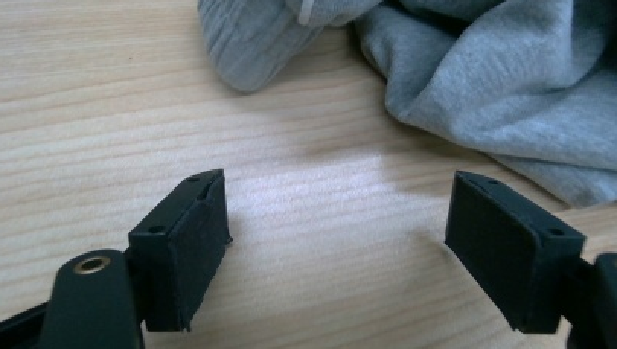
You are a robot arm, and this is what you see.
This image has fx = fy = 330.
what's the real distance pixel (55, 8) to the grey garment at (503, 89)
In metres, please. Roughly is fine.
0.18 meters

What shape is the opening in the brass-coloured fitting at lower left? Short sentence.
The opening is round.

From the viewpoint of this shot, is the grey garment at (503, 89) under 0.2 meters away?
Yes

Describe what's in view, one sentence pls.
A crumpled piece of grey fabric lies on a pale wooden surface, with two black gripper fingers reaching in from the bottom corners.

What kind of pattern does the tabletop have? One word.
Woodgrain

